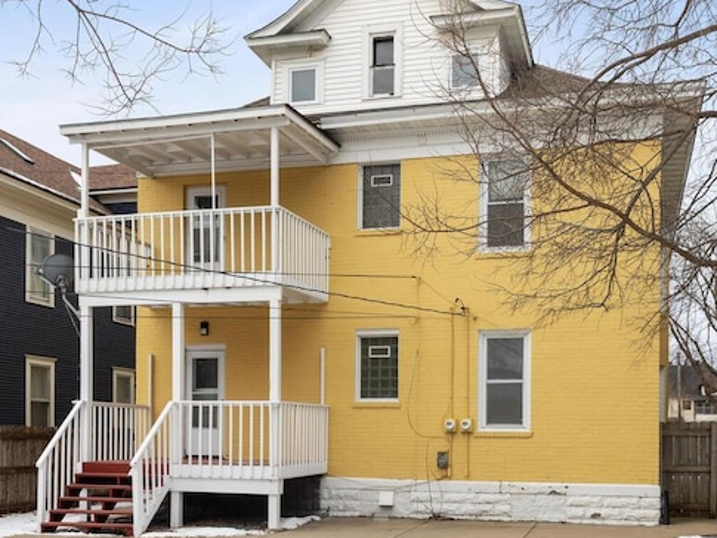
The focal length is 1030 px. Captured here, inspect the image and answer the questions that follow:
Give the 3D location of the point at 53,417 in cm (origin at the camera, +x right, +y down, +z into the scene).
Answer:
(-625, 305, 2126)

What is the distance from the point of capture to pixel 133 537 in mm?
13808

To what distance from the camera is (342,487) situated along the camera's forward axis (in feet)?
53.5

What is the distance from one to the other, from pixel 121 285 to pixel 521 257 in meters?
5.99

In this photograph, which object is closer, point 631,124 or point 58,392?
point 631,124

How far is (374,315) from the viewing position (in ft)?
53.7

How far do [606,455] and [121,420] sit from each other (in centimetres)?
758

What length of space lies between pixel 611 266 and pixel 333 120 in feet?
22.5

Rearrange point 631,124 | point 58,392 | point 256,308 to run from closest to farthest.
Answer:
point 631,124 → point 256,308 → point 58,392

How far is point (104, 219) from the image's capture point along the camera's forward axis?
51.3 feet

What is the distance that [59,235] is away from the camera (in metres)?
21.4

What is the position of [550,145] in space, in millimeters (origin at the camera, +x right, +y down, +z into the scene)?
(1804, -1158, 9617)

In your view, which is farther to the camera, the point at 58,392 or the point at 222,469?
the point at 58,392

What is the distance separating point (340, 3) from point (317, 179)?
3240mm

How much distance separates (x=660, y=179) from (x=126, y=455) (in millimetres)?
9481

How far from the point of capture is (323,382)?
16.6 m

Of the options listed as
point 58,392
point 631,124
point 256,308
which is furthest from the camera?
point 58,392

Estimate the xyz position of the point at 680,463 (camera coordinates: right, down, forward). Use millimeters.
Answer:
(5168, 3115, 16594)

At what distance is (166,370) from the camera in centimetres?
1752

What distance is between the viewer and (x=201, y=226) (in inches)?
596

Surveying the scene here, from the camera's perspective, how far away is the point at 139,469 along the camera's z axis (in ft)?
46.2

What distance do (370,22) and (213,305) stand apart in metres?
5.65

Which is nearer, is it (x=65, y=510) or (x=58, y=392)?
(x=65, y=510)
